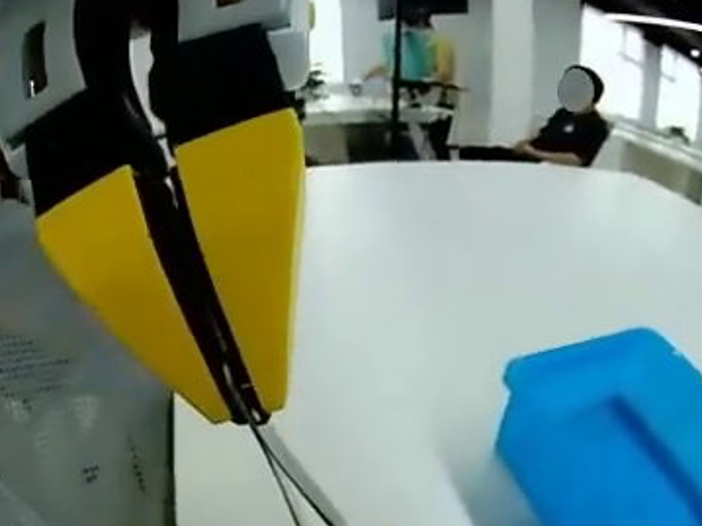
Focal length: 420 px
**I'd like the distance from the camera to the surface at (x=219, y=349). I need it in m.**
roughly 0.063 meters

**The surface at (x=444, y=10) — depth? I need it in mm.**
roughly 1542 millimeters

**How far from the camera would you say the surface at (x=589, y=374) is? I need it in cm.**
roughly 19.7 centimeters

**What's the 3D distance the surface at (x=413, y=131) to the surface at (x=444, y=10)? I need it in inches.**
roughly 32.0 inches

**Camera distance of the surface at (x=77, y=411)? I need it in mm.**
roughly 176 millimeters

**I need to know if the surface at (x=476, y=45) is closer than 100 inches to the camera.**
no

